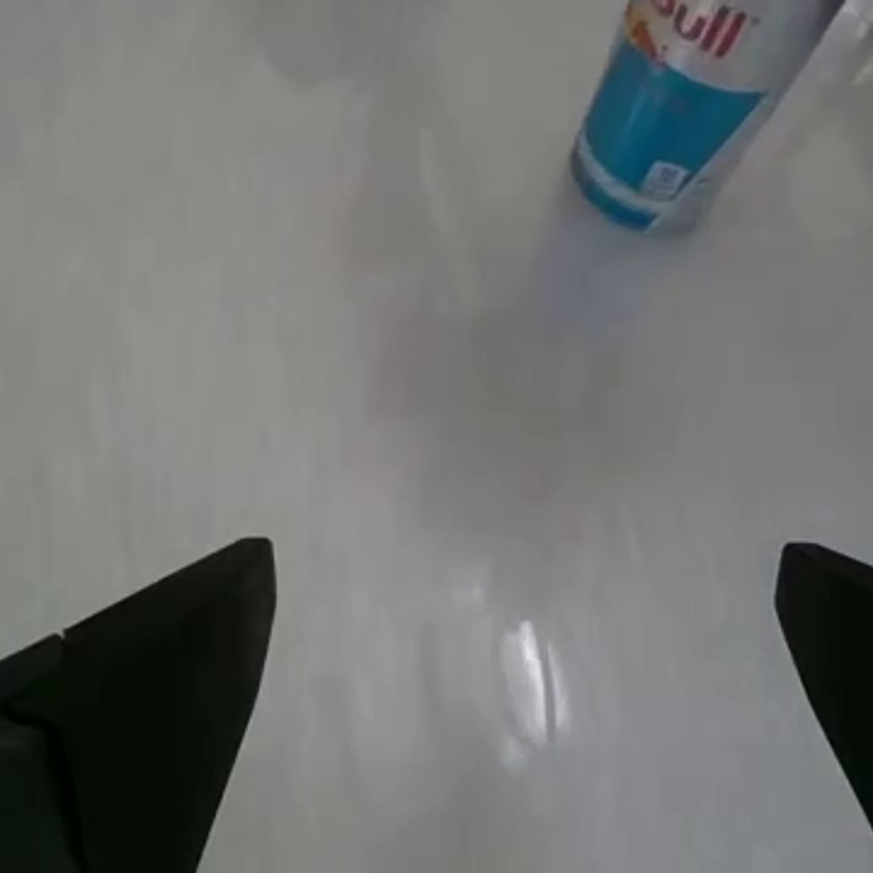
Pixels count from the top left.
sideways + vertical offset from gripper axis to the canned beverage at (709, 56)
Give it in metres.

right by 0.055 m, up by 0.078 m

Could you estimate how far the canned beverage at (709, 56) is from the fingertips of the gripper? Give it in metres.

0.165 m

